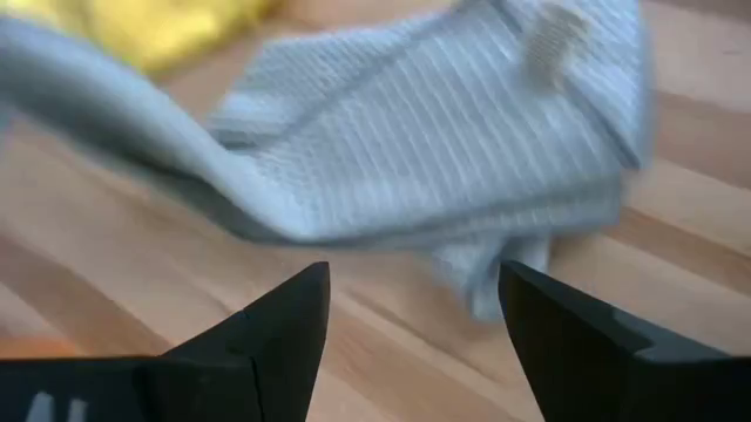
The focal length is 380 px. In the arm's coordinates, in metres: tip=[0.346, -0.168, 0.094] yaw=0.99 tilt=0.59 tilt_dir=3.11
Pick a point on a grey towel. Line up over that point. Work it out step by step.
Grey towel: at (446, 129)
Spot straight below the gripper: (461, 272)
Offset right in the picture ~ -0.005 m
Offset up in the picture ~ 0.075 m
Picture right, in the arm's axes = (cos(yaw), sin(yaw)) = (cos(0.99), sin(0.99)) = (0.549, 0.836)
Picture up, in the arm's axes = (-sin(yaw), cos(yaw)) = (-0.836, 0.549)
Move = offset right * picture right + offset up * picture up = -0.005 * (0.549, 0.836) + 0.075 * (-0.836, 0.549) = (-0.065, 0.037) m
New position = tip + move = (0.346, -0.168) + (-0.065, 0.037) = (0.281, -0.131) m
Length of the move = sqrt((-0.065)**2 + 0.037**2) = 0.075 m
Lined up before the move (within 0.02 m)? 0.075 >= 0.02, so no
